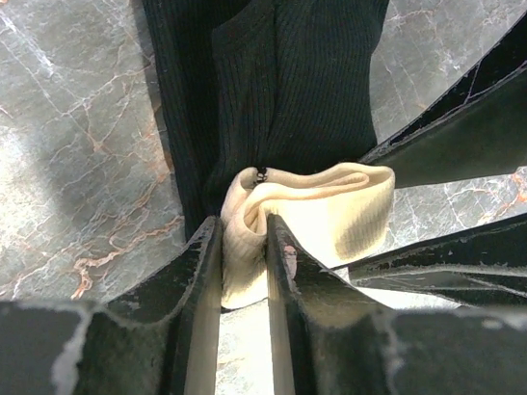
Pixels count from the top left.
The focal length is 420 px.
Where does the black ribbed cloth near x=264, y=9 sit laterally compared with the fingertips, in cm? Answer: right 0.7 centimeters
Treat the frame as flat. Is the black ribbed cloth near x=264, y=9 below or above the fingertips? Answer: above
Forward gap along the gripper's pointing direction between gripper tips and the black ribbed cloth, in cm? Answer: 4.7 centimeters
